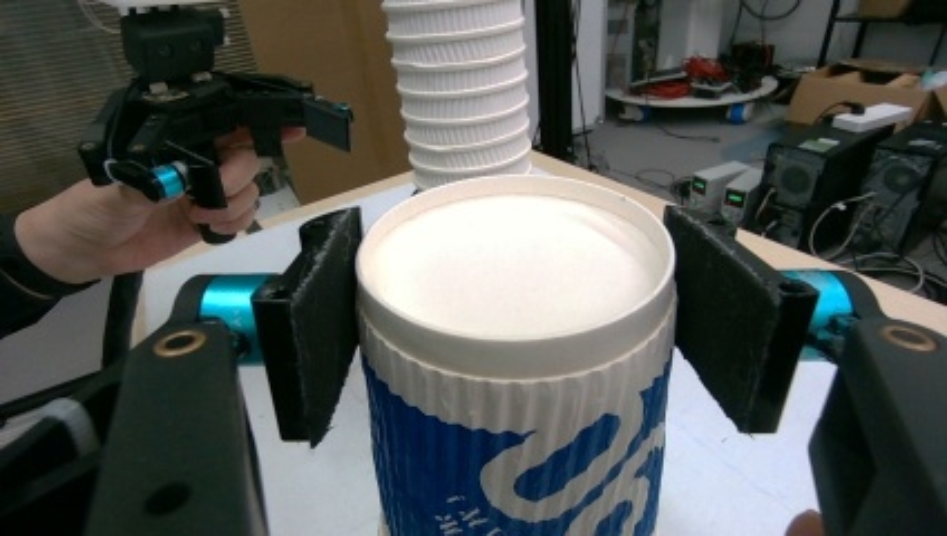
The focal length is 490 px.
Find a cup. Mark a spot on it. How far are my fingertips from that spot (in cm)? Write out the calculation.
Where the fingertips would meet: pixel (512, 295), depth ≈ 11.2 cm
Cup: pixel (514, 369), depth ≈ 7.3 cm
Forward = object depth - fingertip depth = 7.3 - 11.2 = -3.9 cm
Right of the fingertips ≈ -0.3 cm
Down from the fingertips ≈ 0.9 cm
Distance = √(forward² + right² + down²) = √((-3.9)² + (-0.3)² + 0.9²) = 4.0 cm
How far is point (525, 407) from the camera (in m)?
0.075
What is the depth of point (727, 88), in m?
2.661
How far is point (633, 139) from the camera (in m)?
2.619
